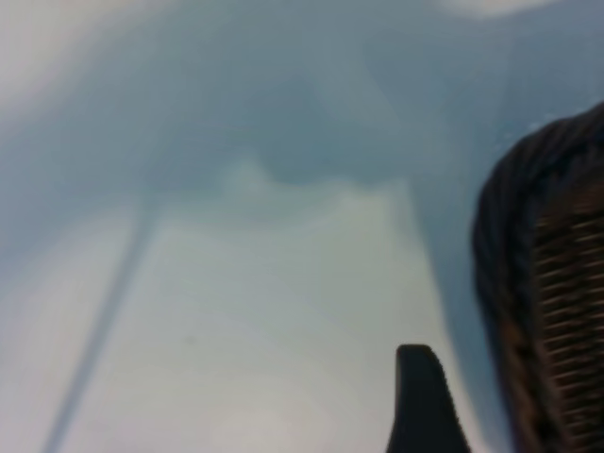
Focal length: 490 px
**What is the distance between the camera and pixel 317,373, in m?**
The z-distance from the camera to pixel 317,373 is 0.217 metres.

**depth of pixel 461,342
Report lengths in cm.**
Measured from the camera, pixel 461,342 is 21.5 centimetres away.

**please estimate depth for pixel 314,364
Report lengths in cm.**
Looking through the camera, pixel 314,364 is about 21.7 centimetres away.

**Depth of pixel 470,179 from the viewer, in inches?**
The range from the camera to pixel 470,179 is 8.3 inches.

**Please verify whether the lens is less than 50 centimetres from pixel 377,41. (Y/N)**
Y

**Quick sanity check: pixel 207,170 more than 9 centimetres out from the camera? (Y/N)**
Y

